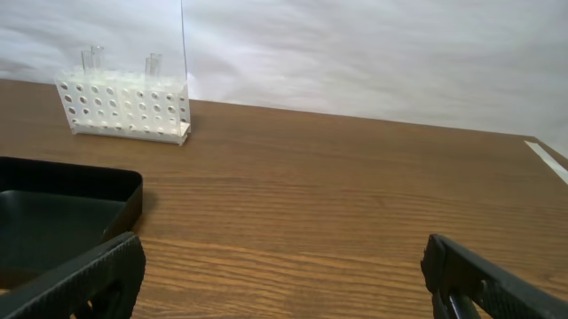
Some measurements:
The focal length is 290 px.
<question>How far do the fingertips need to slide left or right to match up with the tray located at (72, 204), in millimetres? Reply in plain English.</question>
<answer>Measured left/right from the fingertips, the tray located at (72, 204) sits 249 mm left.</answer>
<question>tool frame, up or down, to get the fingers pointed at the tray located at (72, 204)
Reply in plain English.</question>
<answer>In gripper coordinates, the vertical direction toward the tray located at (72, 204) is down.</answer>
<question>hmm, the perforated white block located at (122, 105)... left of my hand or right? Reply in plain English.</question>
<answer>To center on the perforated white block located at (122, 105), the arm must translate left.</answer>
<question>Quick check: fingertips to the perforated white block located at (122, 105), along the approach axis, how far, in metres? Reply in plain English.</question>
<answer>Measured along the approach axis, the fingertips are short of the perforated white block located at (122, 105) by 0.357 m.</answer>
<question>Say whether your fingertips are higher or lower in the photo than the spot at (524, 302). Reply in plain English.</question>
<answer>The fingertips are higher in the photo.</answer>
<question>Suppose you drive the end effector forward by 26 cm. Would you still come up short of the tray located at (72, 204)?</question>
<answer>No</answer>
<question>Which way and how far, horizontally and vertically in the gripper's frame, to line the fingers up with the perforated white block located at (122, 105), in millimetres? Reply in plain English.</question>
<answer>Aligning the claw with the perforated white block located at (122, 105) in the tool frame takes 254 mm left and 61 mm down.</answer>
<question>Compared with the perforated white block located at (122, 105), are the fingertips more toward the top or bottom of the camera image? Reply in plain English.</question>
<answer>The fingertips are closer to the bottom edge than the perforated white block located at (122, 105).</answer>
